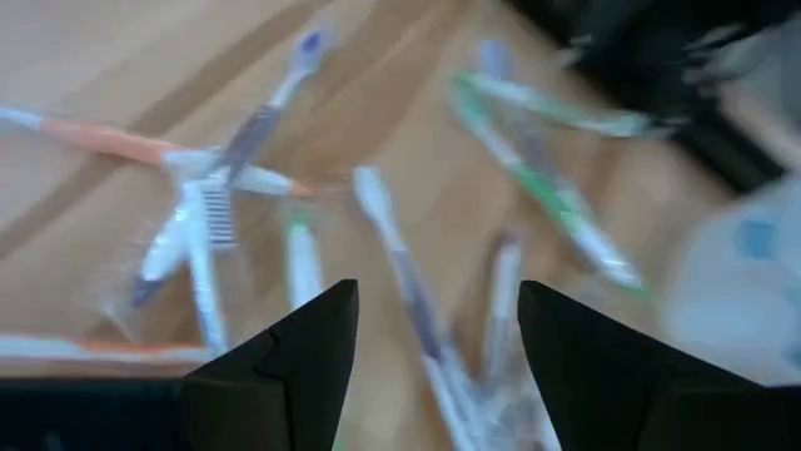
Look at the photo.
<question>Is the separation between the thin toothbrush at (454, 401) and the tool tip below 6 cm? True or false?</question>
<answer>False.</answer>
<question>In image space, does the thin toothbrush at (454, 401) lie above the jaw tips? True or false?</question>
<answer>False.</answer>
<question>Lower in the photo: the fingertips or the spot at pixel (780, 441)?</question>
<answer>The spot at pixel (780, 441).</answer>
